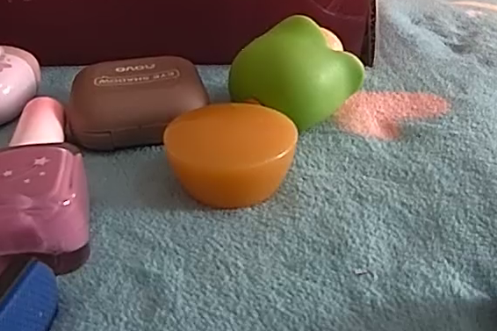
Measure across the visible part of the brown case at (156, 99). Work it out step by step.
True size ~ 4.8 cm
Edges: (66, 110), (207, 94)
Apparent size = sqrt((207 - 66)**2 + (110 - 94)**2) = 142 px
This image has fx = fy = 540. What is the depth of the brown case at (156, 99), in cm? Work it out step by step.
Distance from the camera = focal length * true size / apparent size = 540 * 4.8 / 142 = 18.3 cm
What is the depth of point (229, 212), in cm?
14.2
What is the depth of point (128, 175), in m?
0.157
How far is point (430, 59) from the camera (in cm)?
26.0
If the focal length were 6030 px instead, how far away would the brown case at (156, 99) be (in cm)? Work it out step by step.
Distance from the camera = focal length * true size / apparent size = 6030 * 4.8 / 142 = 203.8 cm
